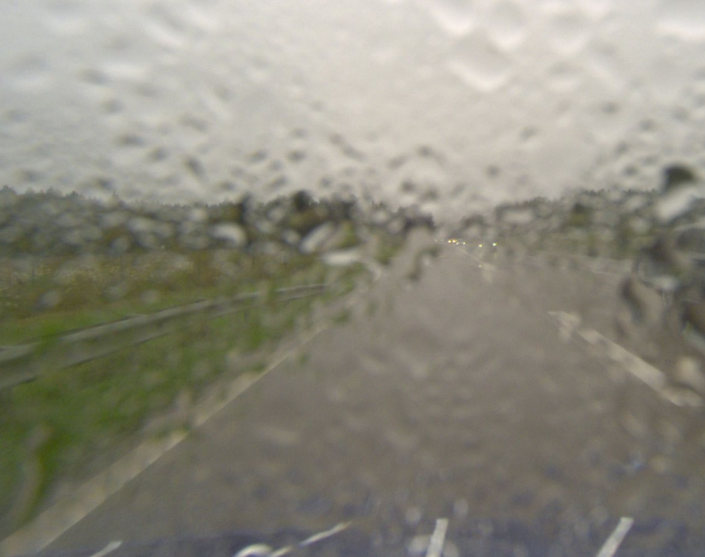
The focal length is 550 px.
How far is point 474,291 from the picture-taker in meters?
15.7

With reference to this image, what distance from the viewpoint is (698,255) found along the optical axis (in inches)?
361

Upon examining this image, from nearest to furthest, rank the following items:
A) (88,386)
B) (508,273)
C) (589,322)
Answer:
(88,386) < (589,322) < (508,273)

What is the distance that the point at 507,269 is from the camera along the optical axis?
981 inches

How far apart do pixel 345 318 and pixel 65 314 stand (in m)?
7.99

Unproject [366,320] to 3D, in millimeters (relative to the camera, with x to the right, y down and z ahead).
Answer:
(407, 850, 11577)

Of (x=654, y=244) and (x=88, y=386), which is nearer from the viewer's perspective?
(x=88, y=386)

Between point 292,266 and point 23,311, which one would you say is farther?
point 292,266

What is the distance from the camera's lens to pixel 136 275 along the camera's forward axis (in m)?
19.5

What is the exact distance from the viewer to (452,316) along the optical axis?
1122 cm

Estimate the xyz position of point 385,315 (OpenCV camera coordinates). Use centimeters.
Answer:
(83, 79, 1194)

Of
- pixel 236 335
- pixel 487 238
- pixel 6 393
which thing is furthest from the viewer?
pixel 487 238

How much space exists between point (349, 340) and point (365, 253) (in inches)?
2143

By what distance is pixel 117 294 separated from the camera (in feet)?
59.6

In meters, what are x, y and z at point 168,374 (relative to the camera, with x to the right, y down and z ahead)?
(-2.16, 1.16, 7.30)

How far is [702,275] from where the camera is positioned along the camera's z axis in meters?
8.47

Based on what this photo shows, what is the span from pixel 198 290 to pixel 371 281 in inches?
260

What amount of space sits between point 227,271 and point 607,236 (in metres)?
25.8

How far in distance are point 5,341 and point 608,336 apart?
1054 cm

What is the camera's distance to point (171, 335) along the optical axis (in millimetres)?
7316

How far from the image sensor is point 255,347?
8.81 meters

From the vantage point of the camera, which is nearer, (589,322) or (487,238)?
(589,322)

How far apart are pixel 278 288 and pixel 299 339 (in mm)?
12295
